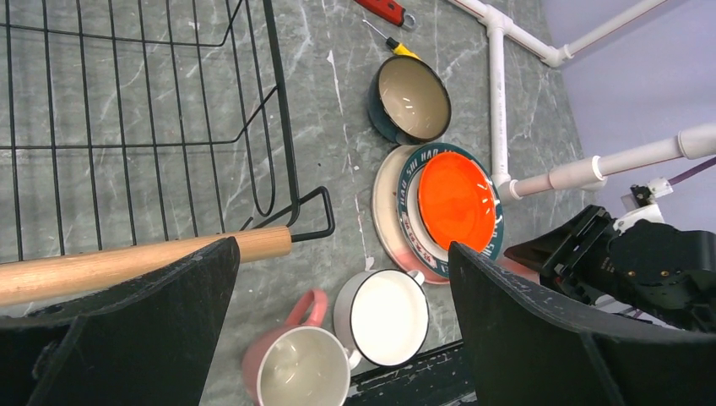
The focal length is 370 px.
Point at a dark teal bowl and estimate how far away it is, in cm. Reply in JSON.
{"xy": [411, 99], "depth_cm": 52.4}
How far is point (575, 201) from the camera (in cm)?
73.9
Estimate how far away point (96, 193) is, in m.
0.343
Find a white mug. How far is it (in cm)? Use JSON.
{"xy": [388, 317], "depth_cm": 42.8}
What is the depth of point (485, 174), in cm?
56.4
